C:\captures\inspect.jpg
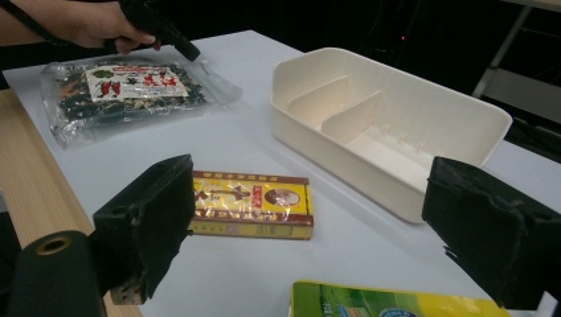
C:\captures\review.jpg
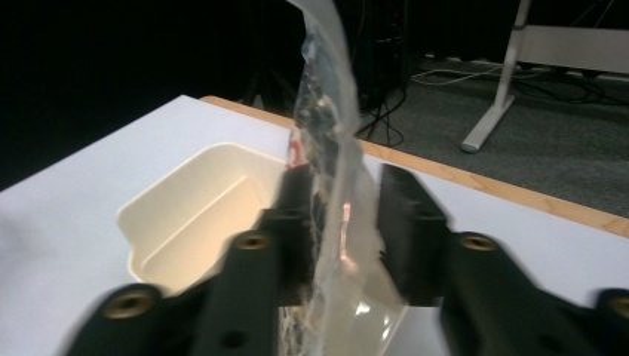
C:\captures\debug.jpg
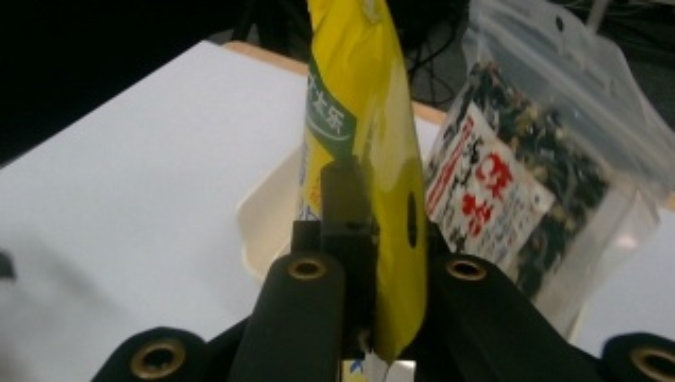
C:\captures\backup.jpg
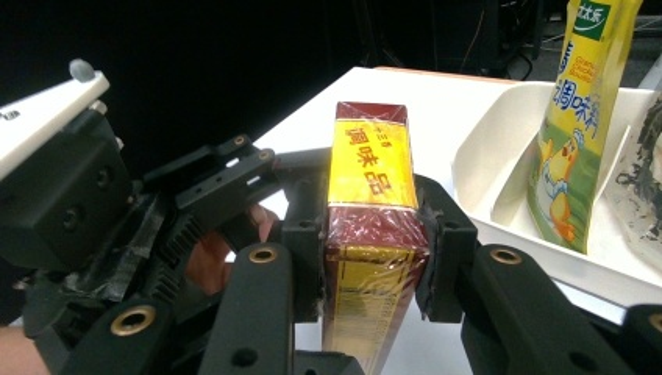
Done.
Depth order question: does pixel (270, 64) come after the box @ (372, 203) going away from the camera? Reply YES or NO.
YES.
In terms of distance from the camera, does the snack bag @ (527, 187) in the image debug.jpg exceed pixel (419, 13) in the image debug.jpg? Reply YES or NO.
NO.
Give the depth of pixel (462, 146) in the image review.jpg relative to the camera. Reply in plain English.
The distance between the camera and pixel (462, 146) in the image review.jpg comes out to 133.8 cm.
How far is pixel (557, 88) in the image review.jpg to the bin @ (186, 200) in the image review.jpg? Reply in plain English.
The bin @ (186, 200) in the image review.jpg lies at a distance from pixel (557, 88) in the image review.jpg of about 191.7 cm.
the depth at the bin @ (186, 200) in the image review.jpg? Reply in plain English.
The z-distance from the camera to the bin @ (186, 200) in the image review.jpg is 31.3 cm.
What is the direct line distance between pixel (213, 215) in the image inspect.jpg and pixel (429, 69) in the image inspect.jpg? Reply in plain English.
The distance separating pixel (213, 215) in the image inspect.jpg and pixel (429, 69) in the image inspect.jpg is roughly 223.0 cm.
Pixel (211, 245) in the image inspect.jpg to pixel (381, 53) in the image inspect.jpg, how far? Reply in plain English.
The straight-line distance between pixel (211, 245) in the image inspect.jpg and pixel (381, 53) in the image inspect.jpg is 178.4 cm.
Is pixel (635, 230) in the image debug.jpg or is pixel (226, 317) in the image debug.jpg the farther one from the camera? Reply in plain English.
Depth comparison of pixel (635, 230) in the image debug.jpg and pixel (226, 317) in the image debug.jpg: the farther is pixel (226, 317) in the image debug.jpg.
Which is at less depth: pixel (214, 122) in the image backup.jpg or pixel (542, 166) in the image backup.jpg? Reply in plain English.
Of pixel (214, 122) in the image backup.jpg and pixel (542, 166) in the image backup.jpg, the camera is closer to pixel (542, 166) in the image backup.jpg.
